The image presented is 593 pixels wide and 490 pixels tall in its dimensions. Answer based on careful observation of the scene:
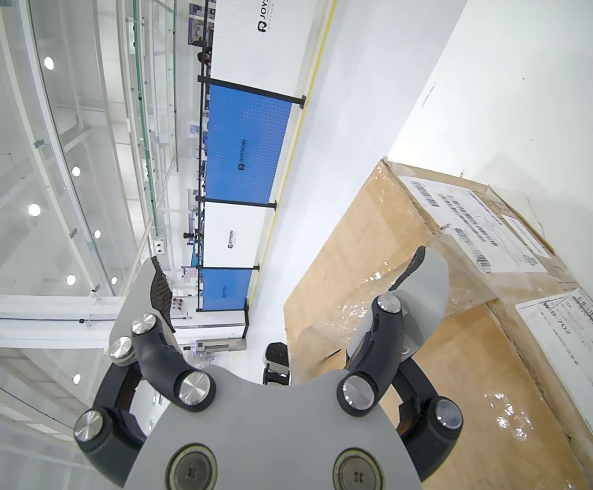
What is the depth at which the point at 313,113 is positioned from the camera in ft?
7.743

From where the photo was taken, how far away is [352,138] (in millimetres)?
1654

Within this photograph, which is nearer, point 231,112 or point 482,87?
point 482,87

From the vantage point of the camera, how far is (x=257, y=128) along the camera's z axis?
2.645 m

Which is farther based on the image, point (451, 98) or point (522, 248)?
point (451, 98)

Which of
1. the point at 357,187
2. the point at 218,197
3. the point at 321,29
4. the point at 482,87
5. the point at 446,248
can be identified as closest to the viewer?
the point at 446,248

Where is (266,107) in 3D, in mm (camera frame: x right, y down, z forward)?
(-215, -1532, 2513)

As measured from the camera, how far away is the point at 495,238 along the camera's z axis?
0.548 ft

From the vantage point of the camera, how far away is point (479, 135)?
0.254 meters

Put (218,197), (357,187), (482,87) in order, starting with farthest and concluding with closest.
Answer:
(218,197) > (357,187) > (482,87)

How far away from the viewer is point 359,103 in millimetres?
1589

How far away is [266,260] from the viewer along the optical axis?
12.535ft

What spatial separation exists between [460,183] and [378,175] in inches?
3.75

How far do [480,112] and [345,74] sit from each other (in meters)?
2.006

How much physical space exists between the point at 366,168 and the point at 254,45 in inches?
71.35

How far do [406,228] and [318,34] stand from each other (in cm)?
295.5

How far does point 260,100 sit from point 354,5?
4.027ft

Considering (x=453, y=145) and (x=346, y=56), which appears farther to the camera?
(x=346, y=56)

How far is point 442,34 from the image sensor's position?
3.132ft

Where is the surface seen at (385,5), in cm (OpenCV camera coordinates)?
(67.9, -157.1, 132.6)

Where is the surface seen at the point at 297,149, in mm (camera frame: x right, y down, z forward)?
(154, -1144, 2761)

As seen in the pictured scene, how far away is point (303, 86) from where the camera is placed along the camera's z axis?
2459 mm

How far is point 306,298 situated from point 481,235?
0.231 m
